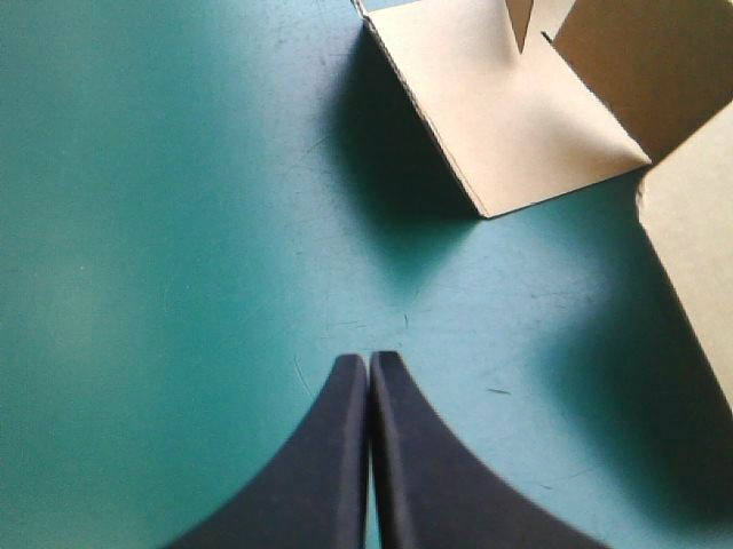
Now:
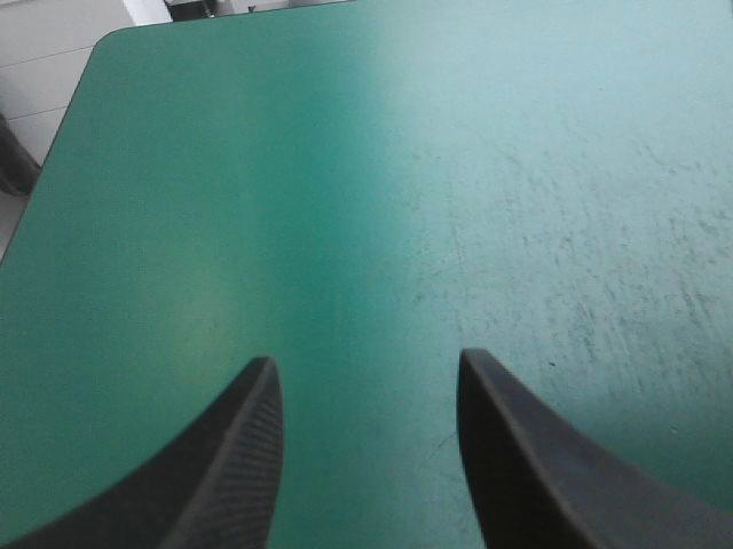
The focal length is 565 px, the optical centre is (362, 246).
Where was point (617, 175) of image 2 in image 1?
out of view
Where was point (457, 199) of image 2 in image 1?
out of view
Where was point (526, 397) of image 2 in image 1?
on the gripper
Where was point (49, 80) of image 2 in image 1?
out of view
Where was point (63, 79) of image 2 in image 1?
out of view
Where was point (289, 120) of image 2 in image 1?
out of view
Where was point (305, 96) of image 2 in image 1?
out of view
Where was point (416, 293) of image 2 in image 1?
[279, 38]
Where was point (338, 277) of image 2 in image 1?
[195, 30]
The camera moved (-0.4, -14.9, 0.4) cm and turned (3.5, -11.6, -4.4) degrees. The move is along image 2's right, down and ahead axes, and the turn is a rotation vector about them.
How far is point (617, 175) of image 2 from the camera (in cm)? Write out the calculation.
Match in image 1: out of view, so can't triangulate
Depth by eye ≈ 42.4 cm
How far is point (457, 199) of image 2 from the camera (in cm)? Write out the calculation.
Match in image 1: out of view, so can't triangulate
Depth by eye ≈ 43.0 cm
